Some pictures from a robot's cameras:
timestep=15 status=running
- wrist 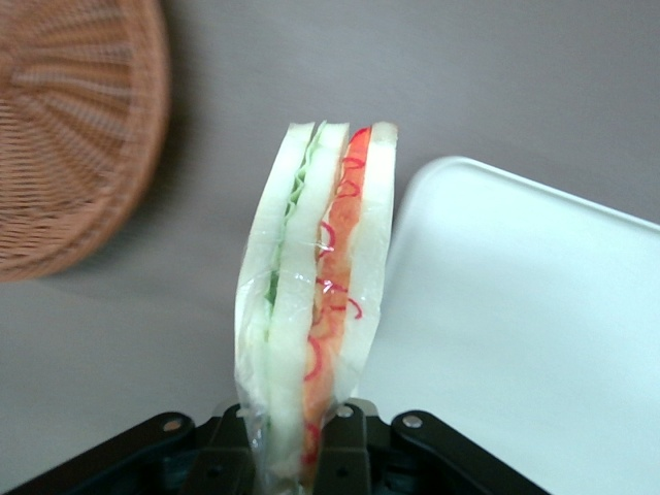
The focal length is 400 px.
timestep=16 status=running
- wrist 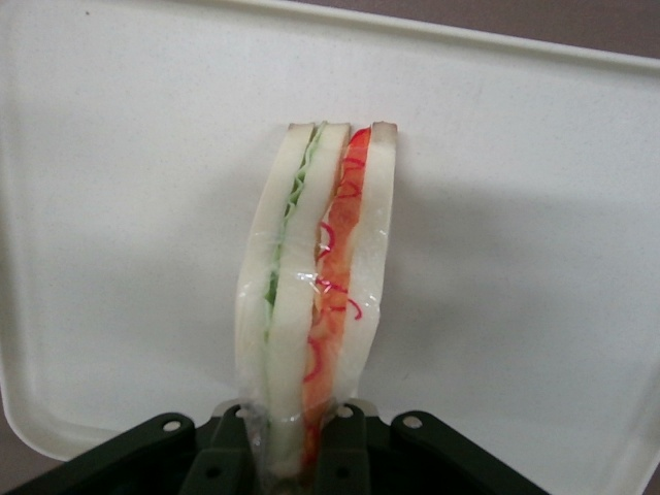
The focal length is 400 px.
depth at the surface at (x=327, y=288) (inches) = 4.9
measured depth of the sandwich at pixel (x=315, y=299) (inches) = 4.8
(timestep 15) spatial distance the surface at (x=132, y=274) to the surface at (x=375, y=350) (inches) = 8.3
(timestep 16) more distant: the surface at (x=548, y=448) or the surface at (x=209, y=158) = surface at (x=548, y=448)
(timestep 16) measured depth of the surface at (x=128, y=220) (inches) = 8.1
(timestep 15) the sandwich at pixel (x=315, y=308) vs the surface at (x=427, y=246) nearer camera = sandwich at pixel (x=315, y=308)
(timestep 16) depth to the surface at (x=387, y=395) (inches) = 9.1
